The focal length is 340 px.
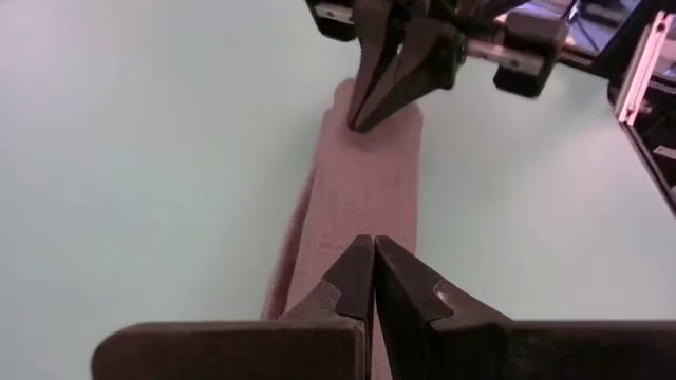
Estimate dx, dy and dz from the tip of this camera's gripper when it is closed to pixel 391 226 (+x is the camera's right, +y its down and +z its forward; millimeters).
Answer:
(20, 1, 94)

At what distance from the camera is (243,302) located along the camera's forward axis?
18.8 centimetres

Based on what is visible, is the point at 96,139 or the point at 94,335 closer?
the point at 94,335

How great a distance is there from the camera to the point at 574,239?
0.280 meters

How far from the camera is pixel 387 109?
0.743ft

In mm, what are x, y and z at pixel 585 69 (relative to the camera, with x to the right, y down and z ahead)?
(386, -196, 534)

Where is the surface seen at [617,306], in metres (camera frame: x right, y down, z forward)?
(0.198, 0.081, 0.242)

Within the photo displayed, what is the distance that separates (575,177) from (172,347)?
0.397 metres

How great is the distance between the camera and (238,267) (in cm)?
20.2

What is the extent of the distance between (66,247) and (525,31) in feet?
0.944

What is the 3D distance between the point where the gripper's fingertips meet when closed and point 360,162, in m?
0.123

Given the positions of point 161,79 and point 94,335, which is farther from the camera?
point 161,79

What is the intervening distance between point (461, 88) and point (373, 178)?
0.847ft

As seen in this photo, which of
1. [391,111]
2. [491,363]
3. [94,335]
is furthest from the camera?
[391,111]

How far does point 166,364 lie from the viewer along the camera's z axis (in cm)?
3.7

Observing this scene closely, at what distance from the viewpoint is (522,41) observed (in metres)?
0.206

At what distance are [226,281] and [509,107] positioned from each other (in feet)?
1.238

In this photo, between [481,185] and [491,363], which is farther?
[481,185]

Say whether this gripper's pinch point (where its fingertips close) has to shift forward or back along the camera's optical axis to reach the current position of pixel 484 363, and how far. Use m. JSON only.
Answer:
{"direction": "back", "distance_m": 0.069}

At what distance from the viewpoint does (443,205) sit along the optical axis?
0.272 m

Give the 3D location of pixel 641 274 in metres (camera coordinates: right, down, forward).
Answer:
(0.239, 0.065, 0.269)

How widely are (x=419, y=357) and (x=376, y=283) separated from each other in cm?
2.9

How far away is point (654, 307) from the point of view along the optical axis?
249 millimetres

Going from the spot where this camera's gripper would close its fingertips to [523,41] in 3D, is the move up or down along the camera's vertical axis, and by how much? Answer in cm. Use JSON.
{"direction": "up", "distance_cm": 11.1}

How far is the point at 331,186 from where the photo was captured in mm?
211

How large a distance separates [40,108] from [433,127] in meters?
0.330

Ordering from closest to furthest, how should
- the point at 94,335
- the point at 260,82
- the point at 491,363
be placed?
the point at 491,363
the point at 94,335
the point at 260,82
